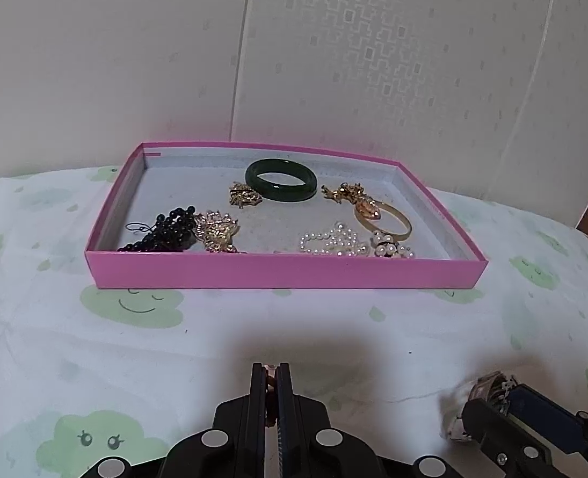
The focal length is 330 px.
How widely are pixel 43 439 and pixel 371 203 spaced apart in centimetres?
31.9

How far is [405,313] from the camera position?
216mm

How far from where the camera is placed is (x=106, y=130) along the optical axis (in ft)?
1.014

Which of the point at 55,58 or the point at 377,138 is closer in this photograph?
the point at 55,58

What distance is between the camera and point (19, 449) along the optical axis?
0.090 meters

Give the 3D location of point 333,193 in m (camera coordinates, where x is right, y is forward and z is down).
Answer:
(0.039, 0.324, -0.045)

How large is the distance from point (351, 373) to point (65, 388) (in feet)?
0.508

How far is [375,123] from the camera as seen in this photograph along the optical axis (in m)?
0.369

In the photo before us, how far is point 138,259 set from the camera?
0.176 metres

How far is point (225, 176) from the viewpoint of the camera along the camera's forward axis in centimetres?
32.8

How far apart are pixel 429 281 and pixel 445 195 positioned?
0.223m

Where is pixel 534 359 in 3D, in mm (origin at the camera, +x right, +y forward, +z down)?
(196, 202, 85)

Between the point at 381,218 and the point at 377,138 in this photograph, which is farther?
the point at 377,138

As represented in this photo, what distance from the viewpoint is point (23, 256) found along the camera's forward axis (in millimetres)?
192

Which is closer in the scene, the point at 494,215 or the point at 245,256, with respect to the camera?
the point at 245,256

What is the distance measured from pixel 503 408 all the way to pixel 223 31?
375 millimetres

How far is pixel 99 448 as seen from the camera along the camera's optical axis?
0.107m

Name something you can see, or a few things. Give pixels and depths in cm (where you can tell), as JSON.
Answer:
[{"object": "green bangle", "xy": [281, 180]}, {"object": "desk", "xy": [0, 353], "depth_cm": 12.7}, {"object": "pink tray", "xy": [285, 273], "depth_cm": 20.4}]
